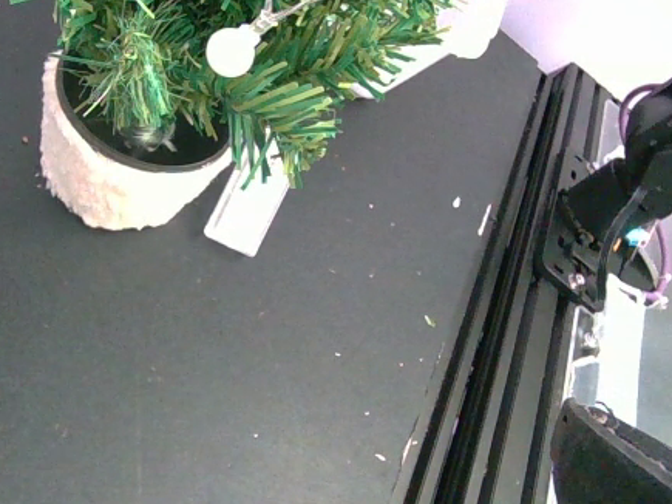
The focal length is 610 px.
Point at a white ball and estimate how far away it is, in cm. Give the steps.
Pixel: (230, 48)
Edge pixels: (206, 51), (254, 51)
Apparent span = 254 - 206 = 48 px
Real span: about 1.5 cm
Depth = focal length * real span / apparent span = 610 * 1.5 / 48 = 19.1 cm
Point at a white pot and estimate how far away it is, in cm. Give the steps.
Pixel: (115, 190)
Edge pixels: (41, 125), (192, 200)
Apparent span = sqrt((192 - 41)^2 + (200 - 125)^2) = 169 px
Real span: about 8.8 cm
Depth = focal length * real span / apparent span = 610 * 8.8 / 169 = 31.8 cm
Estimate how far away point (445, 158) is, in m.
0.53
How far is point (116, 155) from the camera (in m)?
0.28
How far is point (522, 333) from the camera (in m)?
0.47
